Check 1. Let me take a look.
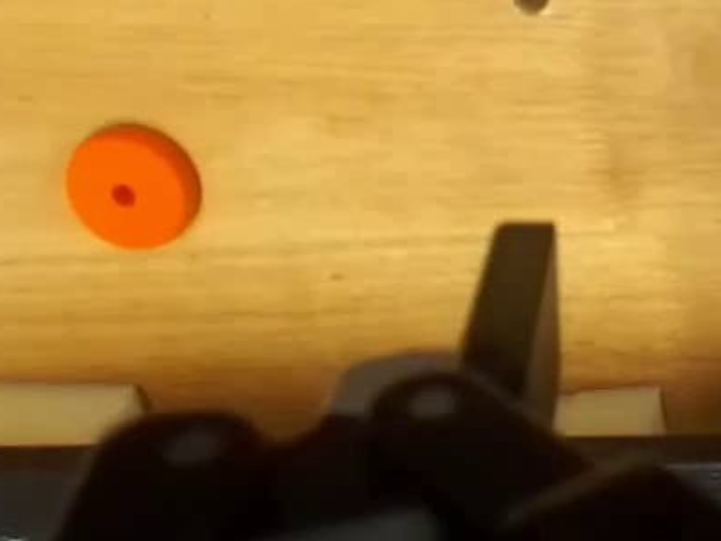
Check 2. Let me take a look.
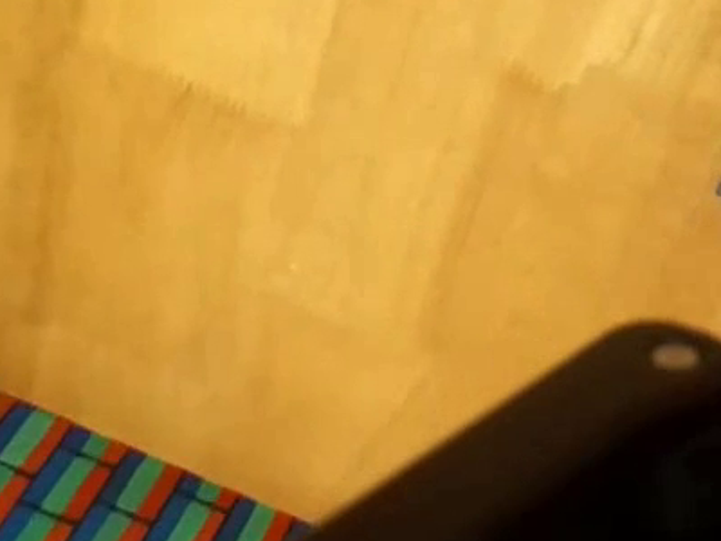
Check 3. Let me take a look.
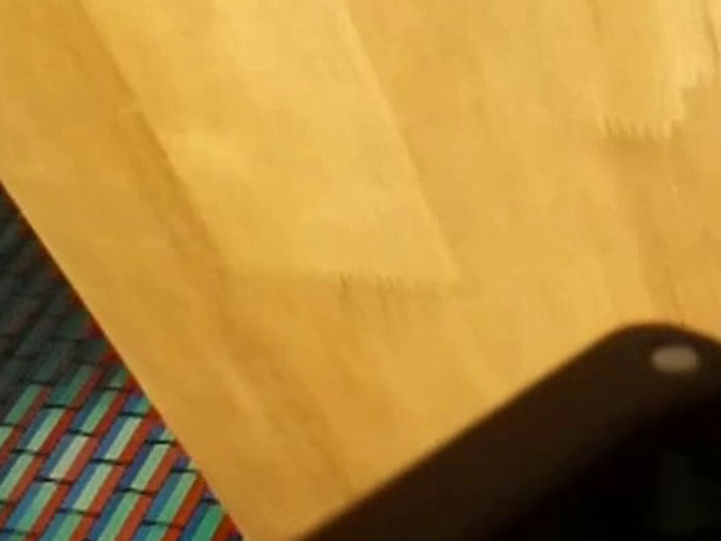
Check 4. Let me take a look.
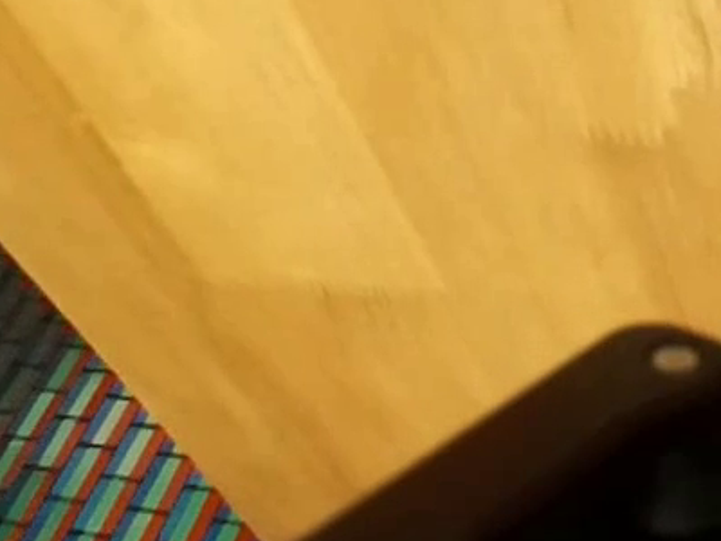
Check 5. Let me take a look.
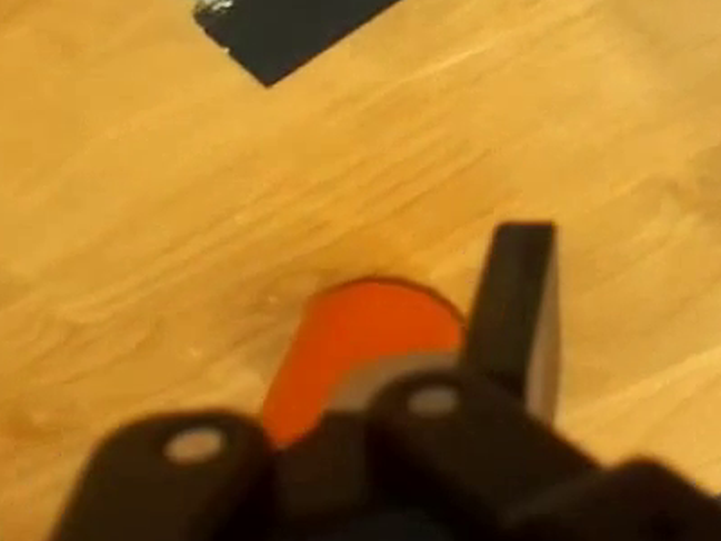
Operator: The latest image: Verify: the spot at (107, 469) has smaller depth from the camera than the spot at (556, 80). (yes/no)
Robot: yes
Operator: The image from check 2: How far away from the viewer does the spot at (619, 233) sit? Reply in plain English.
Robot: 0.427 m from the camera.
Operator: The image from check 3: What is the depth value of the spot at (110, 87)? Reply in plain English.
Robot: Close to 0.372 m.
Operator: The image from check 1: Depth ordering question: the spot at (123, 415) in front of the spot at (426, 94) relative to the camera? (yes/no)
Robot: no
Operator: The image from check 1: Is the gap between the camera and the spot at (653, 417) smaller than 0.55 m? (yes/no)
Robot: yes
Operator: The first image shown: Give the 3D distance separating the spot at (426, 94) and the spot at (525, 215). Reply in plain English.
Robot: It comes to 0.045 m.
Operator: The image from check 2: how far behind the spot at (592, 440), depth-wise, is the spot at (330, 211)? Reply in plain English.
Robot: Close to 0.363 m.
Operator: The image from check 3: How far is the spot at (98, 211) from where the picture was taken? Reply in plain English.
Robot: Its depth is about 0.421 m.
